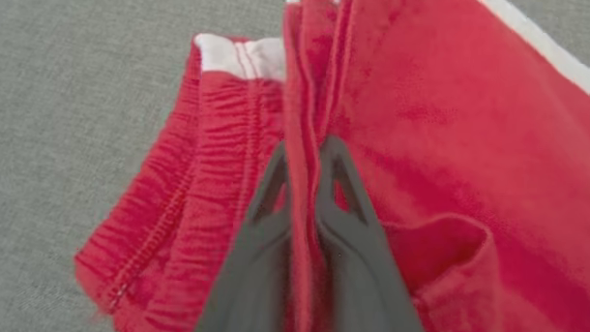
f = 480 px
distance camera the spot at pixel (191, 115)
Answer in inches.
6.0
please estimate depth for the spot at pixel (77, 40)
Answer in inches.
8.3
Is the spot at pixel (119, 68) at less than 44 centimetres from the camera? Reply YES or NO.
YES
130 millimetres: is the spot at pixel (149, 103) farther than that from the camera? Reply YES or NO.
YES
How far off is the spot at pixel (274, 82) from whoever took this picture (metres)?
0.139
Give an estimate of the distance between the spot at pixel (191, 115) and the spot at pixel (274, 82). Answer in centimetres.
3.2
